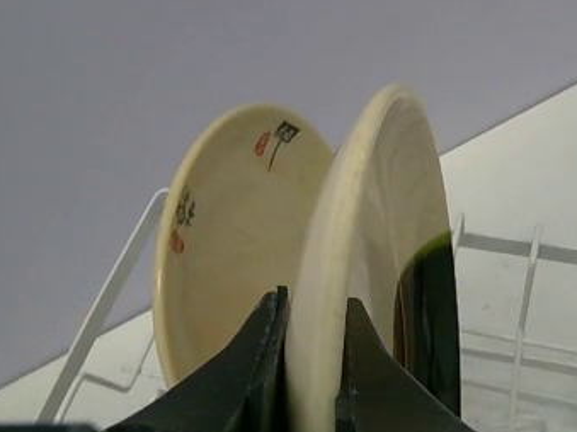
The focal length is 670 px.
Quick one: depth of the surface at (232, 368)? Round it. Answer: 10 cm.
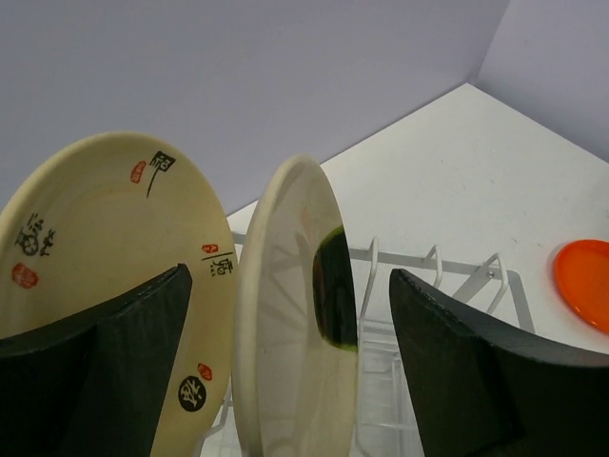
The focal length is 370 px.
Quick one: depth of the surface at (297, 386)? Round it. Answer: 17 cm.
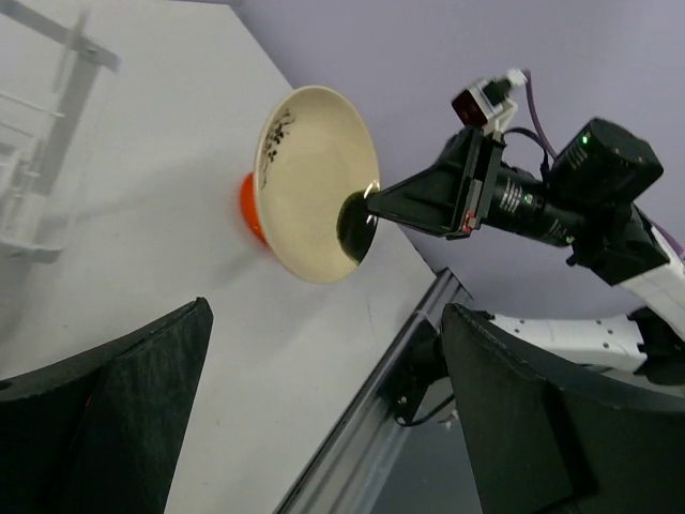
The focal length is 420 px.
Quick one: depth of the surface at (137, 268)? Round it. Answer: 47 cm.
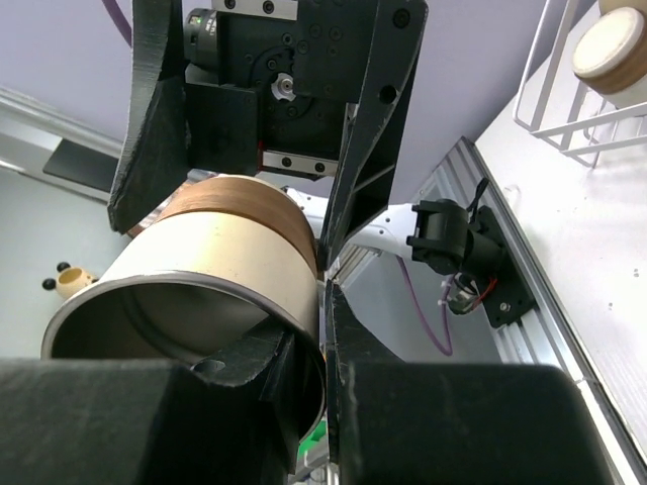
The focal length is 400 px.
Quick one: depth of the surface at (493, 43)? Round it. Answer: 65 cm.
